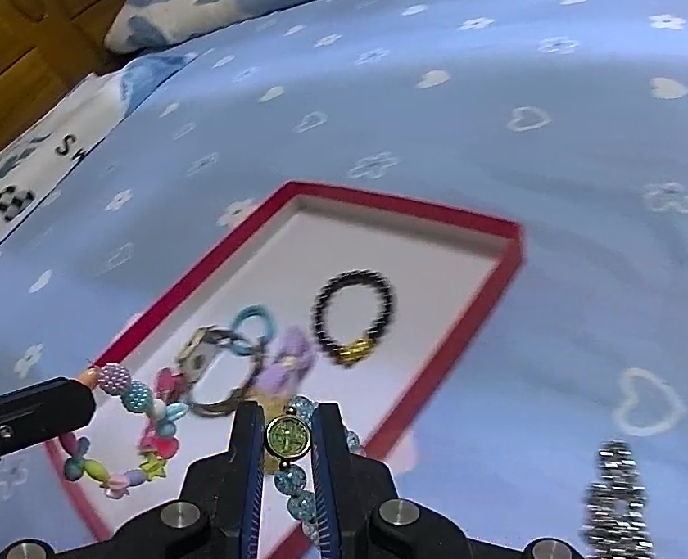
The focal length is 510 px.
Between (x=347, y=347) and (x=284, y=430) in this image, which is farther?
(x=347, y=347)

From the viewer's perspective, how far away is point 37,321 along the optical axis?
475 millimetres

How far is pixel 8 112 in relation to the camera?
103.2 centimetres

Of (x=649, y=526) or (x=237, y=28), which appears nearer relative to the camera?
(x=649, y=526)

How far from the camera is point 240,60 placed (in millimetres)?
829

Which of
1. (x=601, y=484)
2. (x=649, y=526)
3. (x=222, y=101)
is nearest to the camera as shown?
(x=649, y=526)

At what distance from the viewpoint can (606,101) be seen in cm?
37.4

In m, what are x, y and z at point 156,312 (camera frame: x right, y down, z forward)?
(-0.140, 0.025, 0.359)

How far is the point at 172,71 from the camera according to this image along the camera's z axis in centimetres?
96.3

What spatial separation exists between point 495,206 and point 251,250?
196 mm

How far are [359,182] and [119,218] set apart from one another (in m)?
0.330

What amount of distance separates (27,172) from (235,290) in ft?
2.243

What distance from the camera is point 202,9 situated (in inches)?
42.59

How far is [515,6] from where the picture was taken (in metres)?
0.577

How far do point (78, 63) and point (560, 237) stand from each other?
134.5 centimetres

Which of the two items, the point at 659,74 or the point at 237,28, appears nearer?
the point at 659,74

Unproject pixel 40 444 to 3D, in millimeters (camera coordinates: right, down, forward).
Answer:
(-231, 129, 322)

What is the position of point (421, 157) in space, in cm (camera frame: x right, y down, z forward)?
(6.7, -10.3, 41.6)

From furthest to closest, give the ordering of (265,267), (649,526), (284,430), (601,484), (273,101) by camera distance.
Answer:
1. (273,101)
2. (265,267)
3. (601,484)
4. (649,526)
5. (284,430)

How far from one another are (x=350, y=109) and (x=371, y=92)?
37 mm

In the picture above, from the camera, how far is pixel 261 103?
2.111 feet

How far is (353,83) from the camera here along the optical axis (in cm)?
57.5

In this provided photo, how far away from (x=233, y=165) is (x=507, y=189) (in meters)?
0.320
